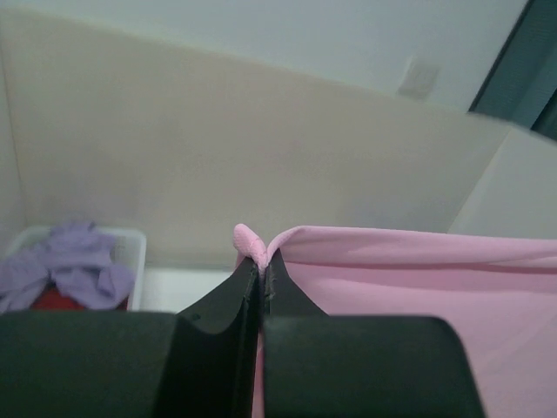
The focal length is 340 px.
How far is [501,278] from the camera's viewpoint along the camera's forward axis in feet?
0.75

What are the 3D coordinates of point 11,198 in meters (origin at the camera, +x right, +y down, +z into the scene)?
(-0.542, -0.027, 0.686)

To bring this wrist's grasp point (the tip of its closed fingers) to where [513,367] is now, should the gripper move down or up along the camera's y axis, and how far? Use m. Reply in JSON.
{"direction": "down", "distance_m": 0.100}

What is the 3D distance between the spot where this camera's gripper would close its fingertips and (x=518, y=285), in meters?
0.19

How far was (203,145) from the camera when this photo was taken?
30.12 inches

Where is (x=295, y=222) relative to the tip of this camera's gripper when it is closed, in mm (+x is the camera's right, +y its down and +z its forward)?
(53, 12, 801)

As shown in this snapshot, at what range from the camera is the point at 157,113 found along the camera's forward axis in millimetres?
702

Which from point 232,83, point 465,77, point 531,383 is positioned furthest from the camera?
point 465,77

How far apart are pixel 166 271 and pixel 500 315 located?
31.38 inches

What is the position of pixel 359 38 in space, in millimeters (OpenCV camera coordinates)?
(182, -387, 758)

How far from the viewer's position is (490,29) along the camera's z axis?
81.7cm

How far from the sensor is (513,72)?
0.89 metres

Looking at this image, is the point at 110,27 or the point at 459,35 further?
the point at 459,35

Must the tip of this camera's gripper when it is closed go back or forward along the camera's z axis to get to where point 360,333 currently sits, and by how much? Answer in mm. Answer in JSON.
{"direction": "back", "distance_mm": 117}

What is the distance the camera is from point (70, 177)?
2.414 ft

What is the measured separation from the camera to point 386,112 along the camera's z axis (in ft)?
2.70

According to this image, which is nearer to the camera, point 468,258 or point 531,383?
point 468,258

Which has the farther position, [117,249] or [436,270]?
[117,249]

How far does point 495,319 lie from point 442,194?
86.9 centimetres

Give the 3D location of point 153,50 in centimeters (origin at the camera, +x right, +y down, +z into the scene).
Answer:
(-23.5, -30.3, 63.7)

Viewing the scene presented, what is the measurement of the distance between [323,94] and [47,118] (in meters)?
0.57

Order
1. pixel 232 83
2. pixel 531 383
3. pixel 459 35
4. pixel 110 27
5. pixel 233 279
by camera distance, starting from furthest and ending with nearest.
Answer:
pixel 459 35 → pixel 232 83 → pixel 110 27 → pixel 531 383 → pixel 233 279

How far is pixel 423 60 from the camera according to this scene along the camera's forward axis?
0.82 m

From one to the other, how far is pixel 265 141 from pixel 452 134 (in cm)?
51.3

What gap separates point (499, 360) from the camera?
0.25 meters

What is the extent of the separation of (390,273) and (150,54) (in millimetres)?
630

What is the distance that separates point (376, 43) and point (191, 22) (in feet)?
1.34
